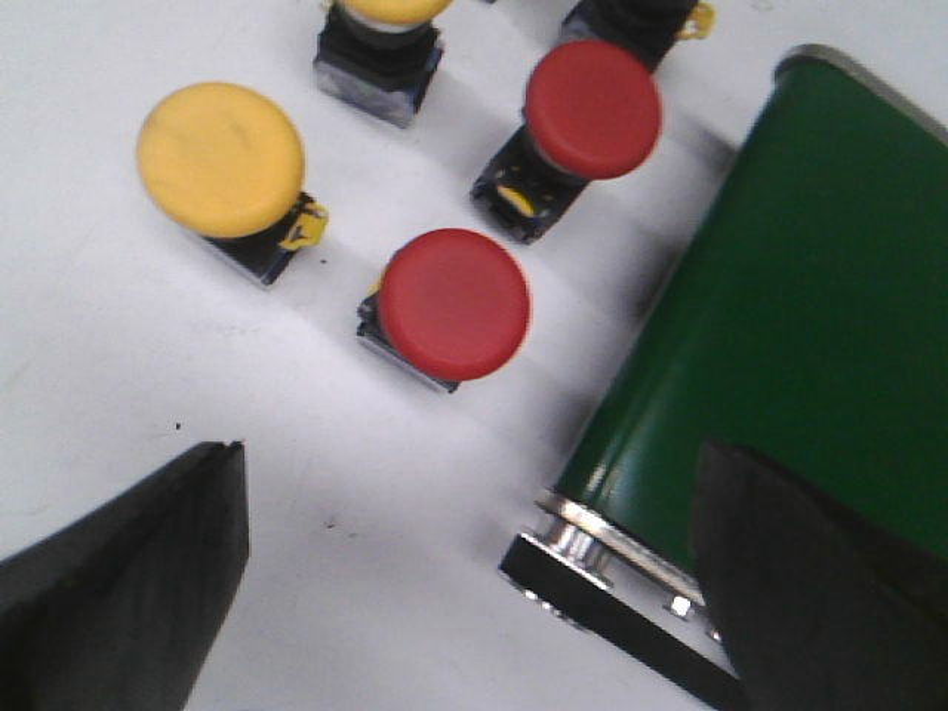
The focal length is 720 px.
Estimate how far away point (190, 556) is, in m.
0.091
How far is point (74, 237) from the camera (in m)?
0.234
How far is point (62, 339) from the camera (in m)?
0.229
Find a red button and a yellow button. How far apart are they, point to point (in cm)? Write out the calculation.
Red button: at (452, 292), depth ≈ 17.8 cm
Yellow button: at (218, 147), depth ≈ 17.3 cm
Difference in the image plane ≈ 6.5 cm
Depth difference = 17.8 − 17.3 = 0.5 cm
Total distance = √(difference in the image plane² + depth difference²) = √(6.5² + 0.5²) = 6.5 cm
